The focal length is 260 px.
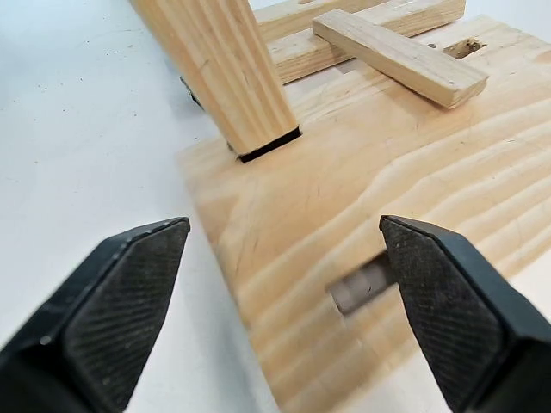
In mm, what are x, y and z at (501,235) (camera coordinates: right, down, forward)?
(95, 10, 114)

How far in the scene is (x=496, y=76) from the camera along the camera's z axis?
164 mm

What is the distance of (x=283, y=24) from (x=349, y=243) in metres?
0.22

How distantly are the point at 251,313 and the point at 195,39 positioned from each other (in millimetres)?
119

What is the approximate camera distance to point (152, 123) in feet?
0.67

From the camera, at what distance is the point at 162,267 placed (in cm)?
8.1

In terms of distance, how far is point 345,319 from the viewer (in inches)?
4.02

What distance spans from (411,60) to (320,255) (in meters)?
0.13

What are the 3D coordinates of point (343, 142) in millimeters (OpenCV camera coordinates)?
(34, -40, 146)

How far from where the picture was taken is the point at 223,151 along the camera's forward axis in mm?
159

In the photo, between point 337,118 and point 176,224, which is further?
point 337,118

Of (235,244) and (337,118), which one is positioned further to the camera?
(337,118)

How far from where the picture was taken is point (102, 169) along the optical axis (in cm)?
18.4

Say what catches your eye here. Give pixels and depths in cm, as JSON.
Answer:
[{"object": "leg", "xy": [219, 64], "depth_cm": 12.1}, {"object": "board", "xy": [361, 198], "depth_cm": 12.5}]

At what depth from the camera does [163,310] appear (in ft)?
0.26

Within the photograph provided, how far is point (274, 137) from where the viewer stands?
0.482ft

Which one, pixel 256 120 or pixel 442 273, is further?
pixel 256 120

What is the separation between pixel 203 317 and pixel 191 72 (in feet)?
0.36
